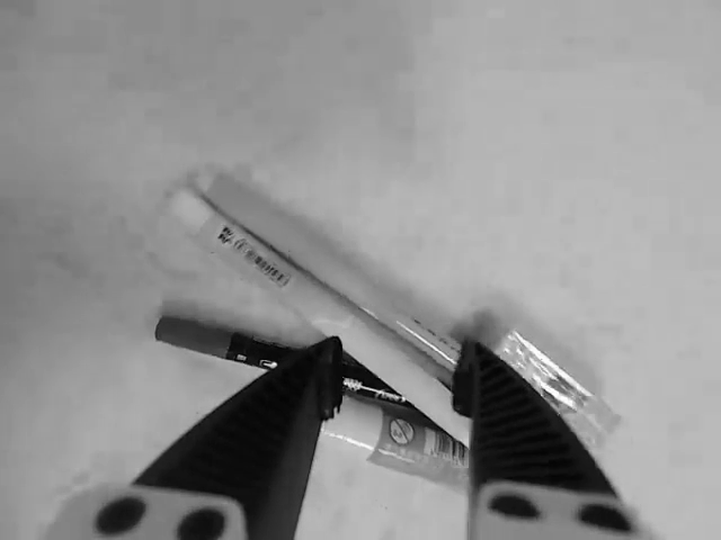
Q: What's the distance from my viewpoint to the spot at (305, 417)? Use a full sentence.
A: The spot at (305, 417) appears at a camera distance of 10.8 centimetres.
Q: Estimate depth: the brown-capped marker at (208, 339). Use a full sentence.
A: The distance between the lens and the brown-capped marker at (208, 339) is 18.0 centimetres.
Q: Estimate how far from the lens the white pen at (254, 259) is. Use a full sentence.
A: In this image, the depth of the white pen at (254, 259) is roughly 18.0 centimetres.
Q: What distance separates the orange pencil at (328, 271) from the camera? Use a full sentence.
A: The range from the camera to the orange pencil at (328, 271) is 18.4 centimetres.
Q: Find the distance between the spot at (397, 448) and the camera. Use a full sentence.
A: From the viewpoint of this photo, the spot at (397, 448) is 18.7 centimetres away.
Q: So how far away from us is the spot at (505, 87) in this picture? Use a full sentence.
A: The z-distance from the camera to the spot at (505, 87) is 18.7 centimetres.
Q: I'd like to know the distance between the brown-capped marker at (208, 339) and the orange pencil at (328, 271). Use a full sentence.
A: The Euclidean distance from the brown-capped marker at (208, 339) to the orange pencil at (328, 271) measures 4.8 centimetres.
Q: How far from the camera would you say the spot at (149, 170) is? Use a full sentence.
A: From the lens, the spot at (149, 170) is about 17.7 centimetres away.
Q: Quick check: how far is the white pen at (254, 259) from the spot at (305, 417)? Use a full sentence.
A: Between the white pen at (254, 259) and the spot at (305, 417), the distance is 8.5 centimetres.
